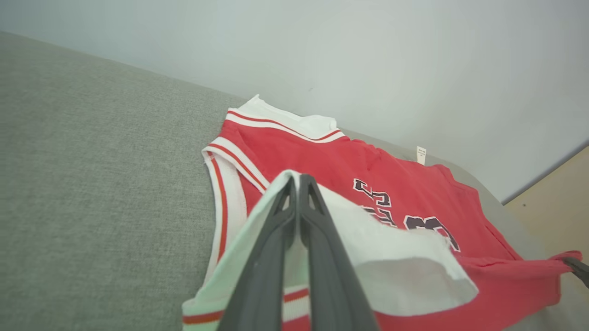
> Quick check: how far is the surface at (x=424, y=122) from the surface at (x=435, y=105) (millimetres)?
Best guess: 54 millimeters.
> From this vantage point, how far off is the surface at (x=442, y=120) (millimetres)?
The depth is 645 millimeters.
> What depth would a depth sensor at the camera report for the surface at (x=182, y=200) (millimetres)?
Depth: 156 millimeters.
> Say which is nearer to the lens: the surface at (x=424, y=122) or the surface at (x=223, y=123).
The surface at (x=223, y=123), by the look of it.
> The surface at (x=435, y=105) vs the surface at (x=280, y=142): is the first one nearer the camera?
no
> Camera-to-surface at (x=52, y=55) range (millimetres)?
About 209 millimeters.
> Estimate the real-world distance between the surface at (x=52, y=55) and the surface at (x=442, y=120). (Unit: millimetres)
Roughly 810 millimeters in a straight line.
